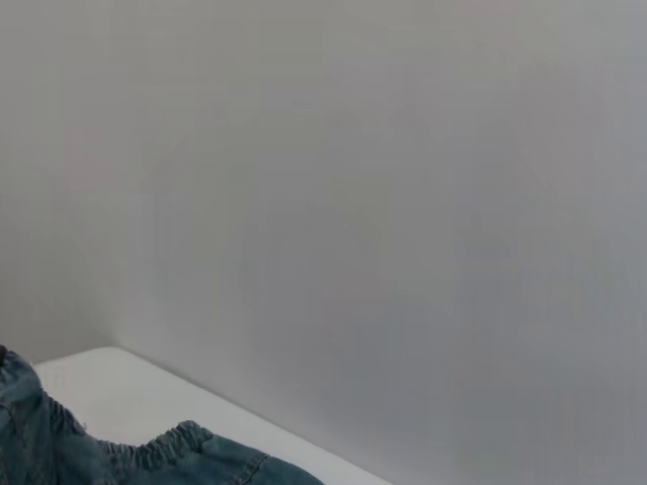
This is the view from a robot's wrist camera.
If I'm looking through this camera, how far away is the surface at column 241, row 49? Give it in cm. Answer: Approx. 53.9 cm
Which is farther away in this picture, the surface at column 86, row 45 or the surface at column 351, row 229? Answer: The surface at column 86, row 45
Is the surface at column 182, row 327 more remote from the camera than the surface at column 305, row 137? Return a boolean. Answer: True
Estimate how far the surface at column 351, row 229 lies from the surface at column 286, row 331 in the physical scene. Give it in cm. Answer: Approx. 13.7 cm
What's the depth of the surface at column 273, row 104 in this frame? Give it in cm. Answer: Approx. 52.6 cm
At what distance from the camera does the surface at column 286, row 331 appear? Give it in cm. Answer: Approx. 57.4 cm
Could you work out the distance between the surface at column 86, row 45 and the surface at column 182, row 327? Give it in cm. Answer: Approx. 34.8 cm
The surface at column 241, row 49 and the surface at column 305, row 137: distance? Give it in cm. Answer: Approx. 10.6 cm
